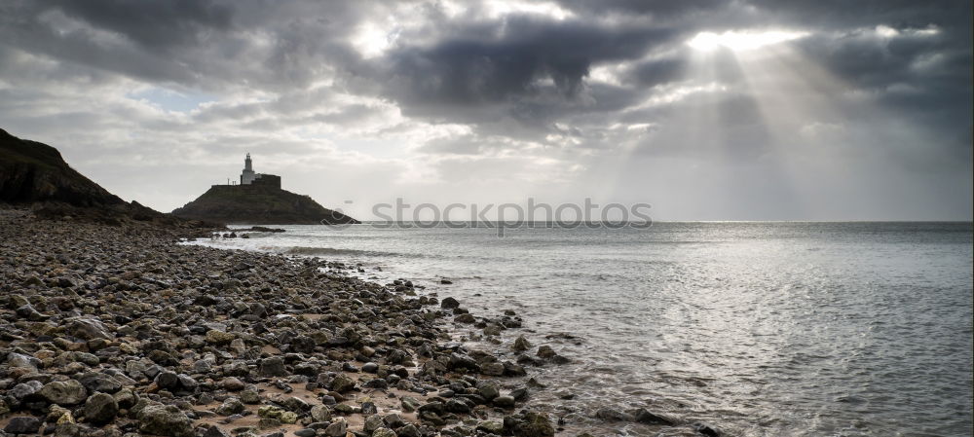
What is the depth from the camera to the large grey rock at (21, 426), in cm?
442.2
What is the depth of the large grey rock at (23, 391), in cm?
490.2
